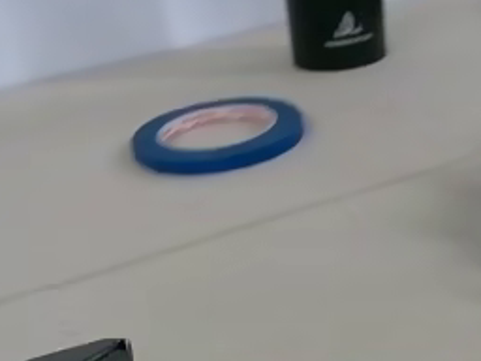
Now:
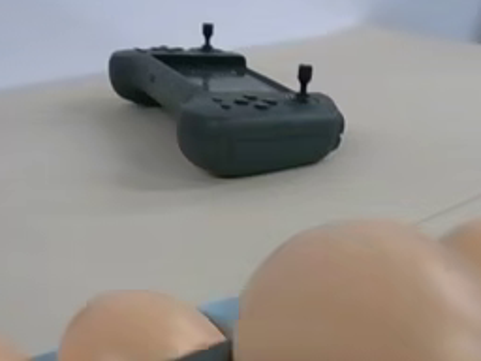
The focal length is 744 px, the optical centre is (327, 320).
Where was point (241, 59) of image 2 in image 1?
out of view
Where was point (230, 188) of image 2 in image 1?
out of view
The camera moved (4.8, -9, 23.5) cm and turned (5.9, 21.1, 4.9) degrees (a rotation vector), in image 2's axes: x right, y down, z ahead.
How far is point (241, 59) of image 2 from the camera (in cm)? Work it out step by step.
Same point in image 1: out of view, so can't triangulate
Estimated depth ≈ 54.6 cm
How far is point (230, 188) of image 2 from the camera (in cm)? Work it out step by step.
Same point in image 1: out of view, so can't triangulate
Estimated depth ≈ 40.3 cm
